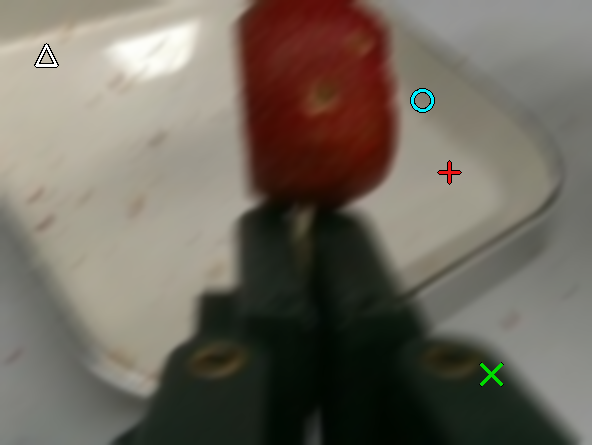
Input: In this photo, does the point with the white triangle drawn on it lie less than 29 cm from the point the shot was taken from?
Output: yep
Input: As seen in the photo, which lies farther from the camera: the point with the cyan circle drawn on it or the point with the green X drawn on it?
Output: point with the cyan circle drawn on it
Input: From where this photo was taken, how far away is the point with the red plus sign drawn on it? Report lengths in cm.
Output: 20.9
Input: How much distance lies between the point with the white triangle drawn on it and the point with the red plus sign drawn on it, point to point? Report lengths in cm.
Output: 13.3
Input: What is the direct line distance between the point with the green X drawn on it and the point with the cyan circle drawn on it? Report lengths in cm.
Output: 17.0
